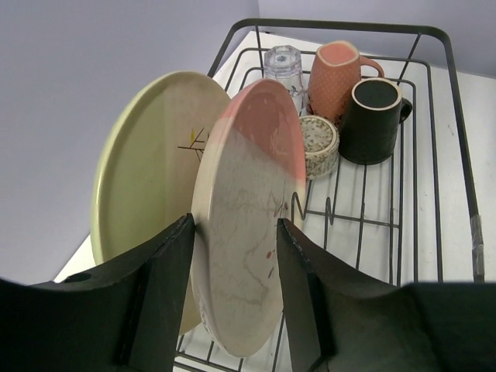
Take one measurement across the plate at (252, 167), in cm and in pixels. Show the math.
Real size ~ 18.0 cm
Opposite edges: (218, 344), (271, 81)
Size in the image = sqrt((271 - 218)**2 + (344 - 81)**2) = 268 px
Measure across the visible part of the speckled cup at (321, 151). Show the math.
Real size ~ 6.8 cm
Opposite edges: (317, 116), (324, 174)
Size in the image = sqrt((324 - 317)**2 + (174 - 116)**2) = 58 px
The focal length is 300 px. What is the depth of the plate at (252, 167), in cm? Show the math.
Distance = focal length * real size / size in the image = 300 * 18.0 / 268 = 20.1 cm
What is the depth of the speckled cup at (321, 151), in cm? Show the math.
Distance = focal length * real size / size in the image = 300 * 6.8 / 58 = 35.2 cm
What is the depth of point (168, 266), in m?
0.103
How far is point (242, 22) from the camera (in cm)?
38.7
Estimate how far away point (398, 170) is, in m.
0.377
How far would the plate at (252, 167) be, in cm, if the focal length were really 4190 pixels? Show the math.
Distance = focal length * real size / size in the image = 4190 * 18.0 / 268 = 281.4 cm
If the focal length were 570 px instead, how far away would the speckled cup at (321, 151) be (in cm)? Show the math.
Distance = focal length * real size / size in the image = 570 * 6.8 / 58 = 66.8 cm
